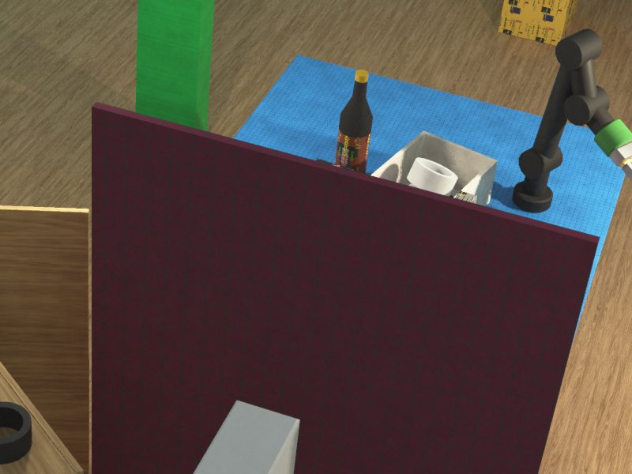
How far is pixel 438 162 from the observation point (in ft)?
11.270

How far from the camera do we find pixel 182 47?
4.372m

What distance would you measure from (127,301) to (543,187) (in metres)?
1.071

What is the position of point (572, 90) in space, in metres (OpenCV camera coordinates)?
(0.573, -0.328, 3.201)

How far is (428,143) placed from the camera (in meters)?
3.424

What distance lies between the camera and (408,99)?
3.779 metres

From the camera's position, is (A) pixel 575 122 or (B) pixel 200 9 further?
(B) pixel 200 9

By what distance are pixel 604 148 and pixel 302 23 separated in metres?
2.432

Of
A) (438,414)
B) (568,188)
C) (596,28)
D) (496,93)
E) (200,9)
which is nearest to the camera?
(438,414)

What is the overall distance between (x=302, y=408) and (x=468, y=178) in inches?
31.61

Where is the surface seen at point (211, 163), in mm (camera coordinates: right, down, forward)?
(-193, -136, 2640)

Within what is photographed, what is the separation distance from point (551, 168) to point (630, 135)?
0.245 meters

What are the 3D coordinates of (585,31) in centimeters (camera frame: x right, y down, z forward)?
(59.5, -45.2, 316.0)

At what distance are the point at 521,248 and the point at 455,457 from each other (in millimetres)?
534

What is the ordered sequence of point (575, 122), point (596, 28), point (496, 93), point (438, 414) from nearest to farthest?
point (438, 414)
point (575, 122)
point (496, 93)
point (596, 28)

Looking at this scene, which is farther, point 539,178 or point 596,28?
point 596,28

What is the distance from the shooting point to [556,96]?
3227 millimetres

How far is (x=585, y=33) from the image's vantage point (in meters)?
3.154

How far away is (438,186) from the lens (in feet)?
10.620

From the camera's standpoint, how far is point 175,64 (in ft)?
14.480

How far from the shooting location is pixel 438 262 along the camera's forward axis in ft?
8.505

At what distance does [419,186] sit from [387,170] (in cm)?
9.8
